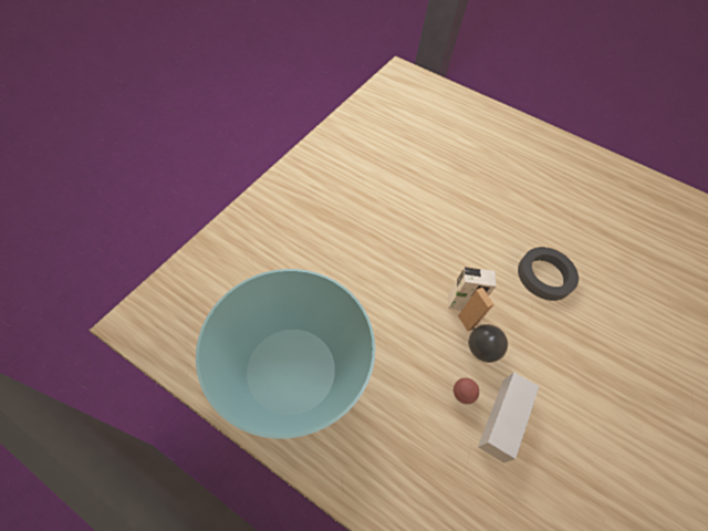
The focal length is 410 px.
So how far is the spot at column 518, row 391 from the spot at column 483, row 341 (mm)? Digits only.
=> 93
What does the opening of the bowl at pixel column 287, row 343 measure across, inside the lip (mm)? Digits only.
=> 246
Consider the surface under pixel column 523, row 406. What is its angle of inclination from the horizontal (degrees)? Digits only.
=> 0
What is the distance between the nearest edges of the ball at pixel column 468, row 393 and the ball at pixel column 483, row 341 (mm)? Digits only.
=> 39
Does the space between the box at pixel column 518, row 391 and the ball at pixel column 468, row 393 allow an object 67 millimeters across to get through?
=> no
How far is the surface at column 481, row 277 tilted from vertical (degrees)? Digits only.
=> 90
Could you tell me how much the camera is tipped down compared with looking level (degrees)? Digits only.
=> 57
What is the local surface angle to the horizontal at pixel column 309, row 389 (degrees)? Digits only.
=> 0
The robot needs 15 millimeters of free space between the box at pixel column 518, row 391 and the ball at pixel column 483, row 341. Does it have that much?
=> yes
